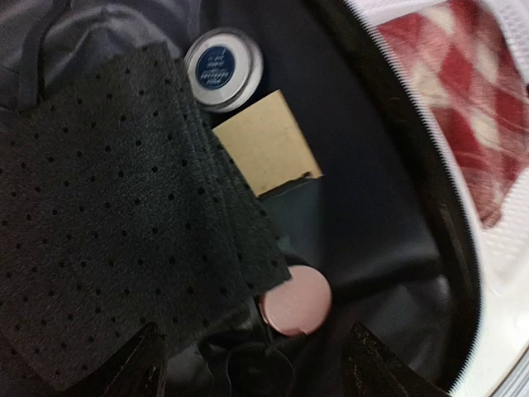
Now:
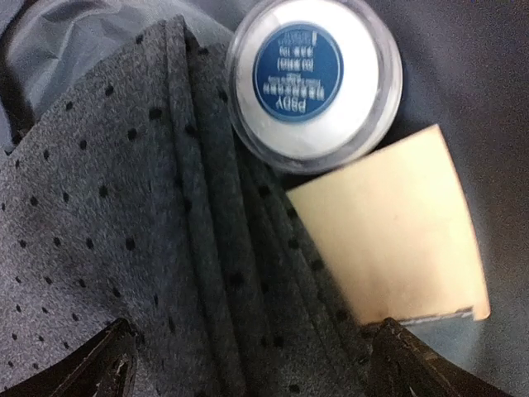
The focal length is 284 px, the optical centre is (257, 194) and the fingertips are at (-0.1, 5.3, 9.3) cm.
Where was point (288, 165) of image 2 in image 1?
[212, 110]
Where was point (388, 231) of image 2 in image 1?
[259, 139]
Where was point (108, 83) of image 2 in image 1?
[126, 67]
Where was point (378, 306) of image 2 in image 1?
[261, 181]
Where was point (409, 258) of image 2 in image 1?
[272, 152]
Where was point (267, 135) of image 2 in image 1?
[202, 96]
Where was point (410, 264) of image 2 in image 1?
[273, 154]
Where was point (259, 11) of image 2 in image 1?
[199, 40]
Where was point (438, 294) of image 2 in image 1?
[290, 168]
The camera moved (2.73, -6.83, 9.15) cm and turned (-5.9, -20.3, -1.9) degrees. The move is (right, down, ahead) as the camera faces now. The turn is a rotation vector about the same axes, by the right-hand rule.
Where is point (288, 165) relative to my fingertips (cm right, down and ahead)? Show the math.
Match in image 1: (212, 110)
Lens distortion: small
Corrected for the turn = (212, 110) rotated by (5.9, 20.3, 1.9) degrees = (318, 76)
Parallax in y = 76 − 165 = -89 px
Pixels from centre = 76 − 194 = -118 px
Depth = (focal length × move down − pixels from centre × move ahead) / parallax = (284 × (-6.83) − (-118) × 9.15) / (-89) = (-1939.72 − (-1079.7)) / (-89) = -860.02 / (-89) = 9.7 cm
Right of the camera = (x − centre x) × depth / focal length = (288 − 257) × 9.7 / 284 = 1.1 cm
Down from the camera = (y − centre y) × depth / focal length = (165 − 194) × 9.7 / 284 = -1.0 cm
Offset = (right, down, depth) − fingertips = (1.1, -1.0, 9.7) − (-0.1, 5.3, 9.3) = (1.2, -6.3, 0.4) cm
Between the fingers? no
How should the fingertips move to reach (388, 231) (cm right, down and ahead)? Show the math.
Match in image 1: (259, 139)
Lens distortion: large, but it mostly cancels out here
Corrected for the turn = (259, 139) rotated by (5.9, 20.3, 1.9) degrees = (369, 104)
Parallax in y = 104 − 231 = -127 px
Pixels from centre = 104 − 194 = -90 px
Depth = (focal length × move down − pixels from centre × move ahead) / parallax = (284 × (-6.83) − (-90) × 9.15) / (-127) = (-1939.72 − (-823.5)) / (-127) = -1116.22 / (-127) = 8.8 cm
Right of the camera ≈ 4.4 cm
Down from the camera ≈ 1.3 cm
Offset = (right, down, depth) − fingertips = (4.4, 1.3, 8.8) − (-0.1, 5.3, 9.3) = (4.5, -4.0, -0.5) cm
Between the fingers? no
